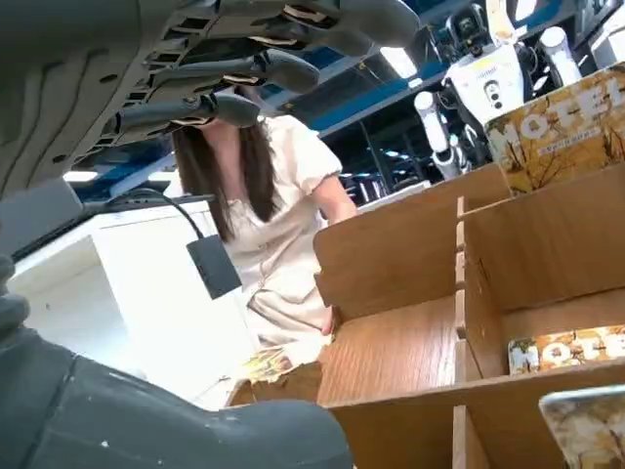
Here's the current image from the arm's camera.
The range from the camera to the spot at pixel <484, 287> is 0.185m.
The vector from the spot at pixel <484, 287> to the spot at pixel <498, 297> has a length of 0.018m.
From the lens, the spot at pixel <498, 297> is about 0.197m away.
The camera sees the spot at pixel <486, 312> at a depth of 0.171m.
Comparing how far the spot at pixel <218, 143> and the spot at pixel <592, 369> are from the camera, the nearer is the spot at pixel <592, 369>.
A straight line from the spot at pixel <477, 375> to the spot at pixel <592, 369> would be 0.036m long.
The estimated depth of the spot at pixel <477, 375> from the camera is 0.130m.
